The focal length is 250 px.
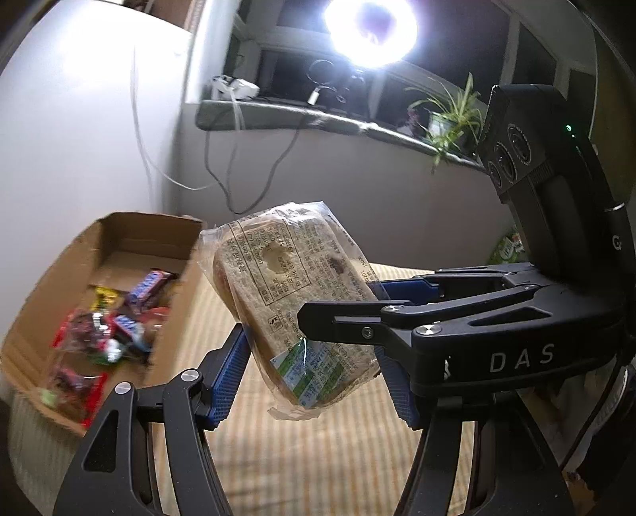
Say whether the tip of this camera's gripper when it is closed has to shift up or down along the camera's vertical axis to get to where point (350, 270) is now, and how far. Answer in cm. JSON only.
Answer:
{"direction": "up", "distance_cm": 3.1}

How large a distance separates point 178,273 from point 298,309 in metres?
0.22

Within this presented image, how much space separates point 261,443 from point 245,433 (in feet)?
0.05

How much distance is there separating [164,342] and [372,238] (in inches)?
26.87

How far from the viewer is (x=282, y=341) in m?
0.11

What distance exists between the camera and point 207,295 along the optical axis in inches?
10.38

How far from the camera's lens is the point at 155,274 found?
230 mm

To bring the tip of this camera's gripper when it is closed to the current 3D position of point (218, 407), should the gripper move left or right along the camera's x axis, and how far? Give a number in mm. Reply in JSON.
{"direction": "left", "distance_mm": 31}

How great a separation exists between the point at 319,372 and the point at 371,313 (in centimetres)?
4.4

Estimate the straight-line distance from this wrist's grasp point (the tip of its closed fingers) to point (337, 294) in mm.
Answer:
23

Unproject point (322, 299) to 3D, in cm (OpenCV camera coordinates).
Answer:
(0.5, 1.9, 13.1)

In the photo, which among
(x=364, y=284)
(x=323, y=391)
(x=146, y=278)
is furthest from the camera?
(x=146, y=278)

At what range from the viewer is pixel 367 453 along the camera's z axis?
0.519ft

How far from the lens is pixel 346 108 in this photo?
0.62m

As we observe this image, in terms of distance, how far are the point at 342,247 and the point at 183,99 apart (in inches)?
24.22

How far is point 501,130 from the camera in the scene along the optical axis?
0.07 meters

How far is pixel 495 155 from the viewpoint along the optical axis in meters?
0.10

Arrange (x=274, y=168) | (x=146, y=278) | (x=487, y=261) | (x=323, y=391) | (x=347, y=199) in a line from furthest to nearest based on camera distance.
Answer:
(x=487, y=261)
(x=347, y=199)
(x=274, y=168)
(x=146, y=278)
(x=323, y=391)

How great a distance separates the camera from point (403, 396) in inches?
2.71

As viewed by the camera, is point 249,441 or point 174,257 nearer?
point 249,441

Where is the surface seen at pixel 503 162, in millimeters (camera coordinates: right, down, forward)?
(97, -51, 88)

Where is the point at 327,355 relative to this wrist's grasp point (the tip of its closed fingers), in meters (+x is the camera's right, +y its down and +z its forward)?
(0.007, 0.011, -0.014)

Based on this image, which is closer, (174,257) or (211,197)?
(174,257)

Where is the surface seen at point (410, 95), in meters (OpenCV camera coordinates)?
(0.545, -0.947, 1.058)

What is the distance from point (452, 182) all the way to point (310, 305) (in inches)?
29.28

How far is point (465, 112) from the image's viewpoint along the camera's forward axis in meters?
0.56

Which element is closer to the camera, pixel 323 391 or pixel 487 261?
pixel 323 391
